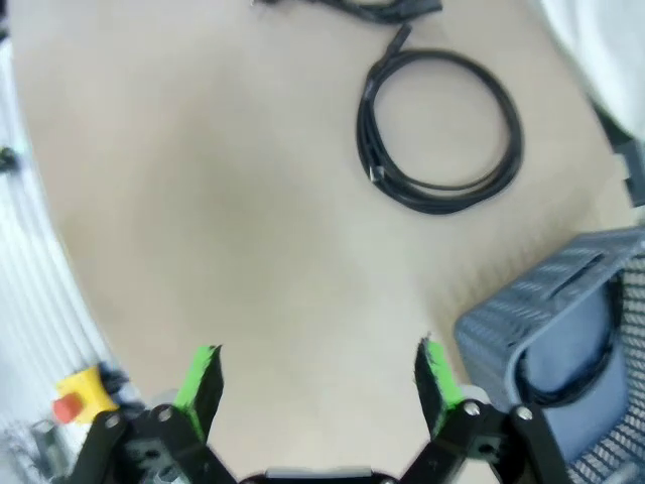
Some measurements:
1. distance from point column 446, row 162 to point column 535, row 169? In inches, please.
The distance is about 4.0in.
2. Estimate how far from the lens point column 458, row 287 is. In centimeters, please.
Estimated at 32.7cm.
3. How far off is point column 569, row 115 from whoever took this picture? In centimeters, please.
It's 32.4cm away.
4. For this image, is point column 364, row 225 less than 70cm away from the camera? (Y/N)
Y
